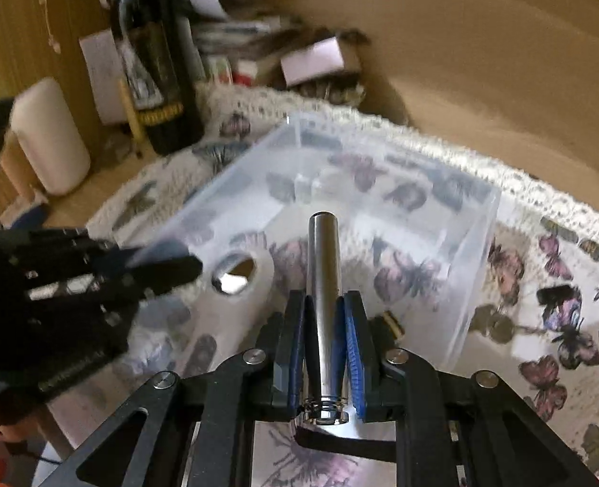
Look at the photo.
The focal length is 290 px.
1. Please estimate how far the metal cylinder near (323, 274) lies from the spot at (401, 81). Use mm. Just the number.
305
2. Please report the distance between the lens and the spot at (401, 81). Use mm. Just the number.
310
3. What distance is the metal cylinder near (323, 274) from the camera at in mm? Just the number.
124
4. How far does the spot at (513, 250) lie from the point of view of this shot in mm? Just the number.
214
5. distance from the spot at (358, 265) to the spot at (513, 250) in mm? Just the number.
149
